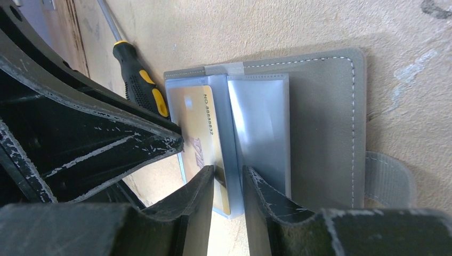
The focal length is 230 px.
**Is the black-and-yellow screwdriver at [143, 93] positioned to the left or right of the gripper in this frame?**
left

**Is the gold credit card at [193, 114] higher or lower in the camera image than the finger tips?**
The gold credit card at [193, 114] is higher in the camera image.

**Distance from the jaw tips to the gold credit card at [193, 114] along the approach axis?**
Estimated 2.9 centimetres.

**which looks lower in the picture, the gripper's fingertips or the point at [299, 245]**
The point at [299, 245] is lower in the picture.

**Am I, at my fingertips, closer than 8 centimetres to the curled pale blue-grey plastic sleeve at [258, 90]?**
Yes.

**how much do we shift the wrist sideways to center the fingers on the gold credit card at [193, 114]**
About 2.2 centimetres left.

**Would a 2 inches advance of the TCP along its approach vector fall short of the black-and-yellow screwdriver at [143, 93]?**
Yes.

